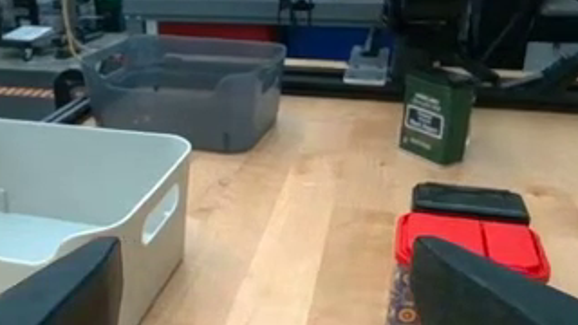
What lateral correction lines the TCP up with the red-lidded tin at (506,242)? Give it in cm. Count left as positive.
-12.7
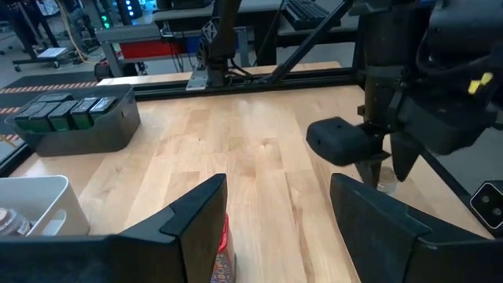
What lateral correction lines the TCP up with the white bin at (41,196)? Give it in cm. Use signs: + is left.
+29.2
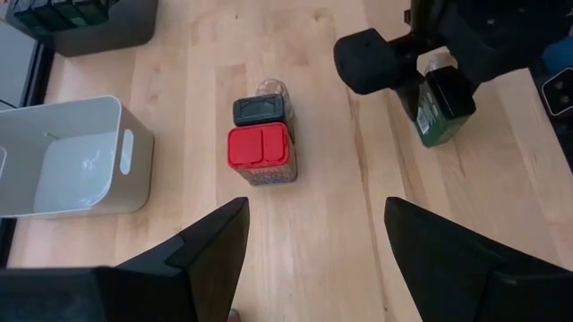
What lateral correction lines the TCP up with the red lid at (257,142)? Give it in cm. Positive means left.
+4.4
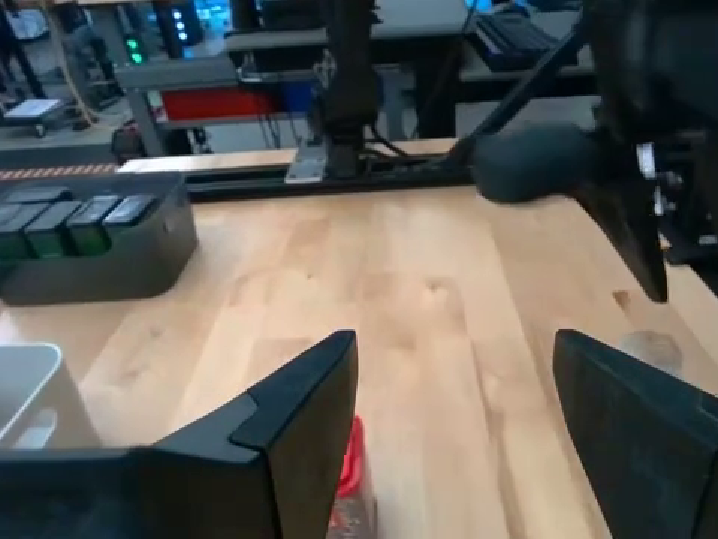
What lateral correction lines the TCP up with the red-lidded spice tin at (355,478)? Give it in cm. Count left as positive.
+3.6
